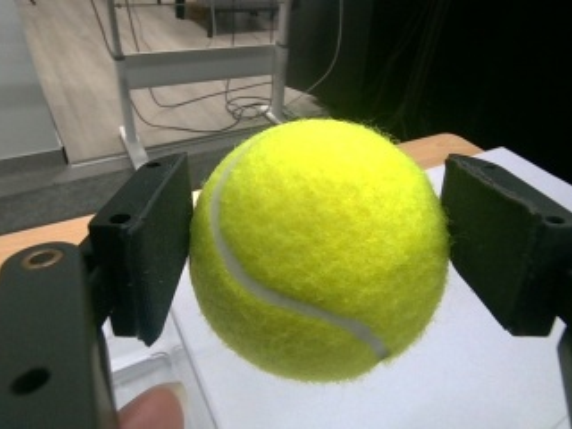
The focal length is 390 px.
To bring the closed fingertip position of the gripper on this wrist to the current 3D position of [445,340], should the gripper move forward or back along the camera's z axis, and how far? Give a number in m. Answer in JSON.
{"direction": "forward", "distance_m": 0.218}

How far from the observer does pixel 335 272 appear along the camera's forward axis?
2.65 inches

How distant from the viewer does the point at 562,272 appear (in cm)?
7.4

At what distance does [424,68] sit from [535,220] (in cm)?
157.2

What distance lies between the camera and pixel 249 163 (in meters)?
0.075

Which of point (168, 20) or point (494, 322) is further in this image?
point (168, 20)

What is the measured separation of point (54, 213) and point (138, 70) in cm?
66.7

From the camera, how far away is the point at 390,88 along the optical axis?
5.535 ft

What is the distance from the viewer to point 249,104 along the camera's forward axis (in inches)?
91.95

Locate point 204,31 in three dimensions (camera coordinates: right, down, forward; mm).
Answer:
(-755, -1704, 3605)

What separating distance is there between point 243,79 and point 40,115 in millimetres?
1399

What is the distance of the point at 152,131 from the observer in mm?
1955

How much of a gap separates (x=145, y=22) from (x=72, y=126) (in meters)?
2.173

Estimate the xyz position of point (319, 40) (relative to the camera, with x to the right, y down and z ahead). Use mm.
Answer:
(168, -883, 1958)

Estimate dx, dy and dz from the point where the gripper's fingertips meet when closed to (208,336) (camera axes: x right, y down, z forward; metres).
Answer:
(-0.066, 0.099, 0.193)

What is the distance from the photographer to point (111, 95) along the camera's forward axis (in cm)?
226.9

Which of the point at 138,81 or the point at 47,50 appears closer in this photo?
the point at 138,81

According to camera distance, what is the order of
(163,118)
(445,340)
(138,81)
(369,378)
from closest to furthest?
(369,378), (445,340), (138,81), (163,118)

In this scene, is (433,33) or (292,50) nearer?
(433,33)

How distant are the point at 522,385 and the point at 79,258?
34.5 cm

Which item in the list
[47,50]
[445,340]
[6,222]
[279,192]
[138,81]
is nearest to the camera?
[279,192]

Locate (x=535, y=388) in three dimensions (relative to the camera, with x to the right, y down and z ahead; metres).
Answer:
(0.195, 0.137, 0.298)

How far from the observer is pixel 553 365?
318 millimetres

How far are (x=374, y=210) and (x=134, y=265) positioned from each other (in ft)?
0.150

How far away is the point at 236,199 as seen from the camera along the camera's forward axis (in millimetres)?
73

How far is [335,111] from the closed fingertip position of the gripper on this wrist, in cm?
212.6

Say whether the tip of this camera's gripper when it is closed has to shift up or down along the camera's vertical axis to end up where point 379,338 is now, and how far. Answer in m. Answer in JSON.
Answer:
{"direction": "down", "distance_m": 0.028}
